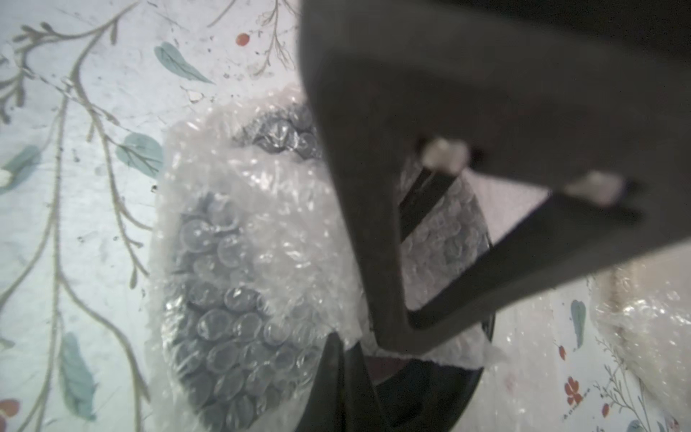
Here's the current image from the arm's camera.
<question>which is nearer, the spot at <183, 20> or the spot at <72, 304></question>
<answer>spot at <72, 304></answer>
<question>depth of the spot at <76, 39>
Report lengths in centimetres. Just the number.</question>
<answer>10.1</answer>
<question>what depth is the spot at <184, 227> at
Report lengths in centimetres. Just the number.</question>
<answer>9.9</answer>
<question>Where along the depth axis is the spot at <123, 142>, counting from the camera in centimetres? Just the number.</question>
<answer>10.0</answer>
<question>So how far away from us is the spot at <164, 30> in this picture in centimetres? Just the number.</question>
<answer>11.4</answer>
<question>The spot at <211, 23> — depth in centimetres? Just the number.</question>
<answer>12.3</answer>
<question>How far is the spot at <184, 227> from the spot at <211, 23> in centimetres? Just the number.</question>
<answer>9.8</answer>
<question>What distance is there between the spot at <183, 20> and the spot at <164, 30> in centimetres? Just the number.</question>
<answer>1.1</answer>
